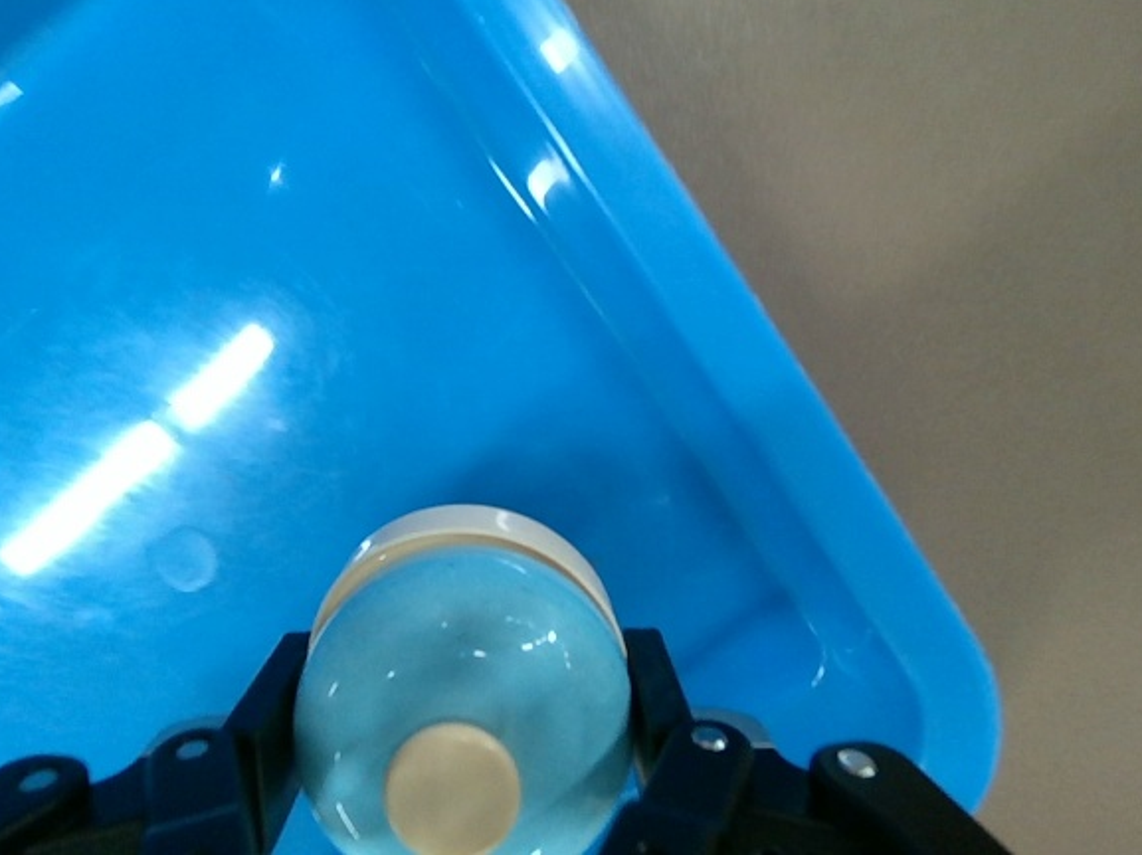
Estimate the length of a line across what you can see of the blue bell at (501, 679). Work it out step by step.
Physical size ≈ 5.3 cm
Edges: (299, 679), (628, 679)
Size in pixels = 628 - 299 = 329 px
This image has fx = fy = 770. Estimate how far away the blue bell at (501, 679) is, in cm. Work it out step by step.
Distance = focal length × physical size / size in pixels = 770 × 5.3 / 329 = 12.4 cm
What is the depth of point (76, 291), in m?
0.17
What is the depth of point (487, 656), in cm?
11.6
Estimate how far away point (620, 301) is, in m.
0.16
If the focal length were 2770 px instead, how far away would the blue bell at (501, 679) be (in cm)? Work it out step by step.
Distance = focal length × physical size / size in pixels = 2770 × 5.3 / 329 = 44.6 cm
